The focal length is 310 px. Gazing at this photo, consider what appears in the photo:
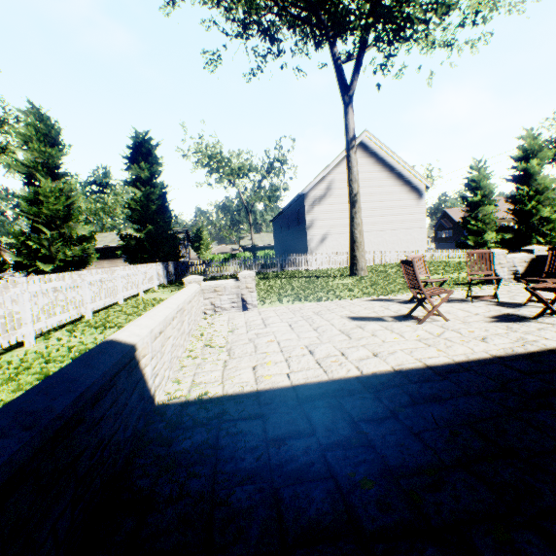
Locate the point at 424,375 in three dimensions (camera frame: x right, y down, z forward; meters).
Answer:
(1.58, 1.06, 3.33)

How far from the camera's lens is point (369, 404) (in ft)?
9.25

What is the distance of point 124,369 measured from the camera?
2.42 meters

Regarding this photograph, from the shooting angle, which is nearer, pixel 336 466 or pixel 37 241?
pixel 336 466

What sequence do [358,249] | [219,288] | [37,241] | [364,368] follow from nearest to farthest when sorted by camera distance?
[364,368] → [219,288] → [358,249] → [37,241]

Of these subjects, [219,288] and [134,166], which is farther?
[134,166]

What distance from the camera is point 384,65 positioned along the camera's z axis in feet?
43.6

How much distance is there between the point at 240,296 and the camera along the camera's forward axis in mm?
8046

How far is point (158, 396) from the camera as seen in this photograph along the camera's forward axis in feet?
10.8

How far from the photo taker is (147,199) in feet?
81.8

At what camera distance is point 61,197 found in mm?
23592

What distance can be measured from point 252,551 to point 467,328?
4709 millimetres

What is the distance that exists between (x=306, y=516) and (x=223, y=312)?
6525 mm

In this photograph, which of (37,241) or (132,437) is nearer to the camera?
(132,437)

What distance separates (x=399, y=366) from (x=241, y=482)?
235cm

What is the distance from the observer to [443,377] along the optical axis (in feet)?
10.7

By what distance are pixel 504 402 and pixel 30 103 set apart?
105 feet

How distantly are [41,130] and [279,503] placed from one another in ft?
97.8

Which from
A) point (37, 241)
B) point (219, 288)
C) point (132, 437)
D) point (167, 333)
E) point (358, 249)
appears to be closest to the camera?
point (132, 437)

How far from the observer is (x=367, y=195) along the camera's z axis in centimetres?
2496

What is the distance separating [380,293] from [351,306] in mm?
2134

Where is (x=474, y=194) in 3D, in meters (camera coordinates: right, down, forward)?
(20.18, -8.50, 31.74)

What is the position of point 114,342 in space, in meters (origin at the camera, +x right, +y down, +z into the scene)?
(-1.31, 0.52, 2.49)
